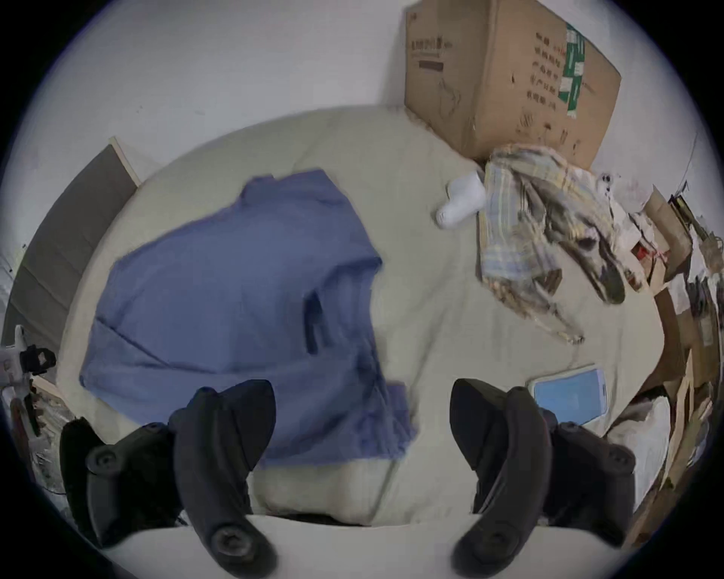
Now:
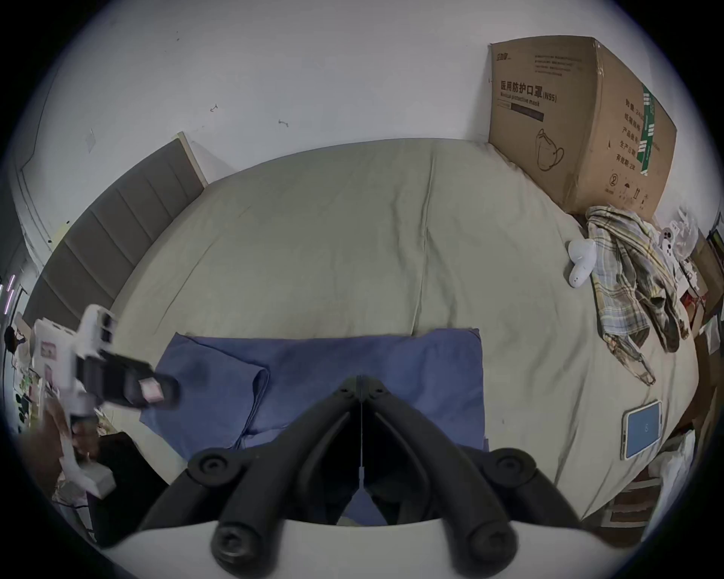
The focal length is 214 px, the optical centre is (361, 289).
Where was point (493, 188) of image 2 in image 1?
[378, 143]
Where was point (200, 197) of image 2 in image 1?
[132, 197]
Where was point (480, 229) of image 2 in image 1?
[339, 182]
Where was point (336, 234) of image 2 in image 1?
[213, 211]
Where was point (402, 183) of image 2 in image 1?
[284, 154]
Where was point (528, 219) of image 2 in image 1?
[405, 165]
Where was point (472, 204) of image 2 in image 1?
[343, 161]
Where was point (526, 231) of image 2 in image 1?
[396, 177]
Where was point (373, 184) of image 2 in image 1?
[259, 159]
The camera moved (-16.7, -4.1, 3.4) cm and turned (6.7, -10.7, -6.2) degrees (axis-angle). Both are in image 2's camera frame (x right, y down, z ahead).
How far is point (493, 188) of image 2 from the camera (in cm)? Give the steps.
Match in image 1: (378, 143)
Lens distortion: too large to triangulate
Estimated depth ≈ 42.6 cm
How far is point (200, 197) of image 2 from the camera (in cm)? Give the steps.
Match in image 1: (132, 197)
Lens distortion: too large to triangulate
Estimated depth ≈ 79.2 cm
